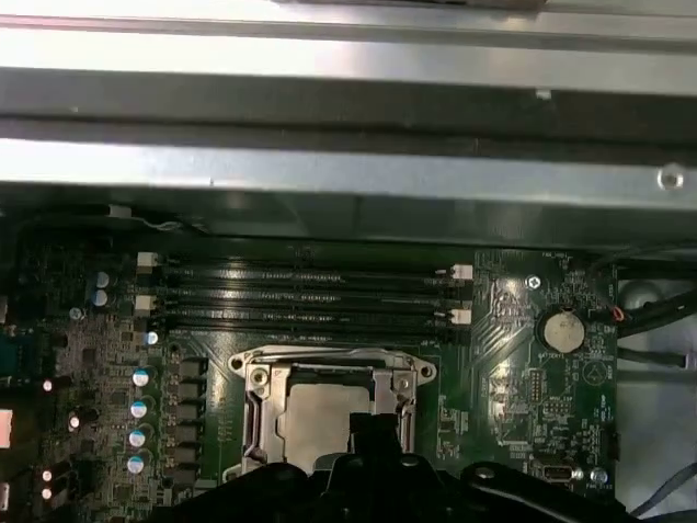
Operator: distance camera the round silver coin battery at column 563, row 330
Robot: 210 millimetres
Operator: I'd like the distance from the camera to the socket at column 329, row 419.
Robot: 206 millimetres
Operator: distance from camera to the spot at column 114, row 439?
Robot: 212 millimetres
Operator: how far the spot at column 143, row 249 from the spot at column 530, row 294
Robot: 196 millimetres
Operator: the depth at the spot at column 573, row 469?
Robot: 201 millimetres
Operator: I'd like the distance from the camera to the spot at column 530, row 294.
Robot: 217 millimetres
